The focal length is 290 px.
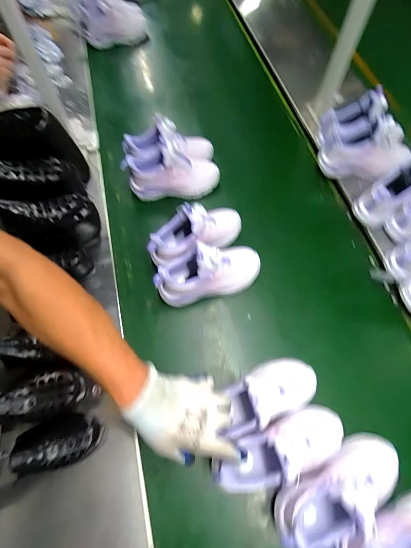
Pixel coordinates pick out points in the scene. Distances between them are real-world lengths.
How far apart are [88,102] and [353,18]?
2.462 ft

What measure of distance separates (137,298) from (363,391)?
19.83 inches

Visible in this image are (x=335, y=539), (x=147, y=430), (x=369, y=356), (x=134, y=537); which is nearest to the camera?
(x=147, y=430)

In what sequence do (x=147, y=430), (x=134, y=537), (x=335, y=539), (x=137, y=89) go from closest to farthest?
(x=147, y=430)
(x=335, y=539)
(x=134, y=537)
(x=137, y=89)

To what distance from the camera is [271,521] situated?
465 mm

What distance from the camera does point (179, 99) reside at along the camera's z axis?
1.307 meters

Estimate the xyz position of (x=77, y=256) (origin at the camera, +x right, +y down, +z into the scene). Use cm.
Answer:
(-24.7, -3.4, 56.5)

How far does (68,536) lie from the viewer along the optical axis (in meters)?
0.450

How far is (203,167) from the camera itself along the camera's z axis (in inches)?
28.27

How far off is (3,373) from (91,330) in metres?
0.350

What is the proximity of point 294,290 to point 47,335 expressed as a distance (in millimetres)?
534

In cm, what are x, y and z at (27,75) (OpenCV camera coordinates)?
(-53.6, -59.9, 88.4)

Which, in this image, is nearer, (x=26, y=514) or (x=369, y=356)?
(x=26, y=514)

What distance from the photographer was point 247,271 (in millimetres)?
621

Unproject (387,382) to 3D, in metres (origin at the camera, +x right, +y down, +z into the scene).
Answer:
(0.362, 0.216, 0.584)

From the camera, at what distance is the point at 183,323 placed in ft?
1.995

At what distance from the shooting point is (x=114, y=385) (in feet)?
1.127

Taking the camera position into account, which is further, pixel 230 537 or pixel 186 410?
pixel 230 537

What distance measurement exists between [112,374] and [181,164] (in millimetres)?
507

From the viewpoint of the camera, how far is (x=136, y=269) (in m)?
0.655

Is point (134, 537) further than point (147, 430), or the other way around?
point (134, 537)

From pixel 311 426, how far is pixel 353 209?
472 mm

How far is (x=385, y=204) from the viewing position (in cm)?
61.4
